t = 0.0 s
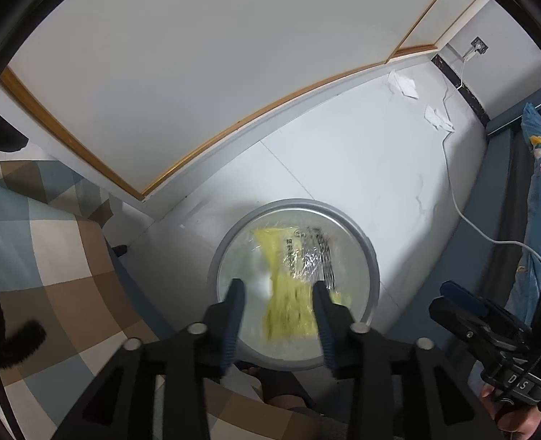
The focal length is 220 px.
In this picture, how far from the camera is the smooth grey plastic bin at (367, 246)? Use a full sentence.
The estimated depth of the smooth grey plastic bin at (367, 246) from the camera is 25.1 cm.

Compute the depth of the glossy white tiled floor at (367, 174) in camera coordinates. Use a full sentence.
In this image, the depth of the glossy white tiled floor at (367, 174) is roughly 53.4 cm.

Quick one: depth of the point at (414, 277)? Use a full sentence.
The point at (414, 277) is at a depth of 48.8 cm.

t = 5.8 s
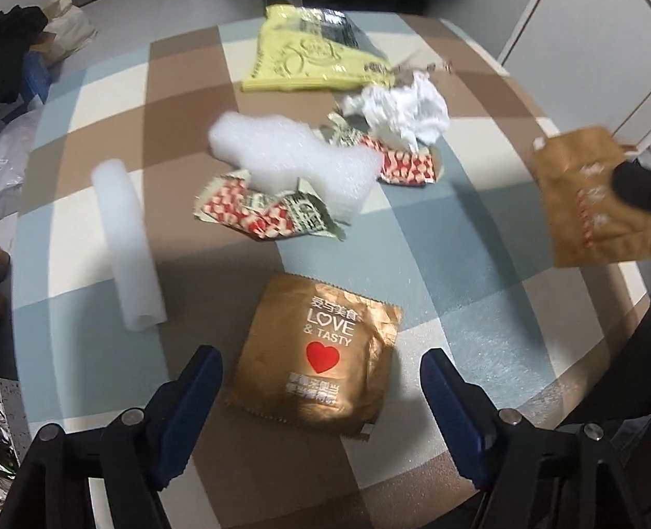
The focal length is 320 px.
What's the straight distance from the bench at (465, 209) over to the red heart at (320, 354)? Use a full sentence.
The segment joining the bench at (465, 209) and the red heart at (320, 354) has a length of 11.8 cm.

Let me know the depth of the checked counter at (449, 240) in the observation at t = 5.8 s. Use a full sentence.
The checked counter at (449, 240) in the observation at t = 5.8 s is at a depth of 16.3 cm.

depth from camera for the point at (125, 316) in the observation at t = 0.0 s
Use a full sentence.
The range from the camera to the point at (125, 316) in the observation at t = 0.0 s is 17.7 cm.

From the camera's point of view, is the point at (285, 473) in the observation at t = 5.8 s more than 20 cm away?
no

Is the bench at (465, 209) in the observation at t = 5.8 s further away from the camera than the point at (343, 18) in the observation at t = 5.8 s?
no

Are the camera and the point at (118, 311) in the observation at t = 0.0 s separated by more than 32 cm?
no

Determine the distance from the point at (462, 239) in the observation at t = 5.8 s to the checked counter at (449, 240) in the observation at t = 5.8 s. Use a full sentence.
In the real scene, the point at (462, 239) in the observation at t = 5.8 s and the checked counter at (449, 240) in the observation at t = 5.8 s are separated by 0.9 cm, point to point.

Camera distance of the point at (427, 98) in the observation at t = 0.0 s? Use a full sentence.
Looking through the camera, the point at (427, 98) in the observation at t = 0.0 s is about 66.1 cm away.

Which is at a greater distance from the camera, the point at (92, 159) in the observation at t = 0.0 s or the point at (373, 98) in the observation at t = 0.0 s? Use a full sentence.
Of the point at (92, 159) in the observation at t = 0.0 s and the point at (373, 98) in the observation at t = 0.0 s, the one farther from the camera is the point at (373, 98) in the observation at t = 0.0 s.

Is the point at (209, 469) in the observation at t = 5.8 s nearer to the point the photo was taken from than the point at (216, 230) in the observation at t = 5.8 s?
yes

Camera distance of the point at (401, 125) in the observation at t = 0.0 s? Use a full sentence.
From where the picture was taken, the point at (401, 125) in the observation at t = 0.0 s is about 59.3 cm away.

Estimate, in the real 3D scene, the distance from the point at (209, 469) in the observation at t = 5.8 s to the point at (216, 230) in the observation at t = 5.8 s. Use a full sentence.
The vector from the point at (209, 469) in the observation at t = 5.8 s to the point at (216, 230) in the observation at t = 5.8 s has a length of 10.9 cm.

